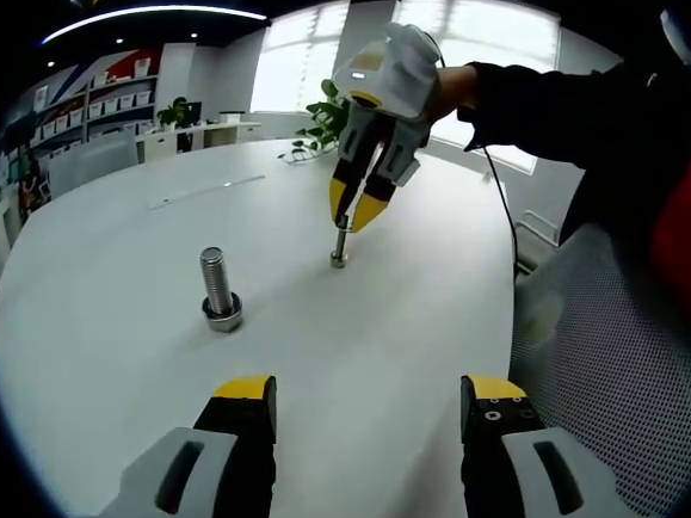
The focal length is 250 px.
Question: what depth is the spot at pixel (306, 310) at
I need it in metres. A rough figure will do.
Answer: 0.23 metres

Question: What distance separates the spot at pixel (341, 368) from the camera in metres? A rough figure will do.
Answer: 0.18 metres

Question: If you measured straight from the spot at pixel (306, 310) to the spot at pixel (255, 404) with a ruler, what would you get in metres? A rough figure will do.
Answer: 0.14 metres

Question: Estimate, in the real 3D scene, the distance from the spot at pixel (549, 399) to the spot at pixel (341, 368). I need it in metres. A rough figure will do.
Answer: 0.20 metres

Question: Length of the straight line joining the spot at pixel (162, 288) and the spot at pixel (396, 112) in metres? A rough figure will do.
Answer: 0.28 metres

Question: Measured from the camera, is the spot at pixel (162, 288) farther than the spot at pixel (549, 399)?
Answer: Yep

Question: What's the range from the camera to the spot at pixel (396, 112) in metres? A rough figure will do.
Answer: 0.18 metres

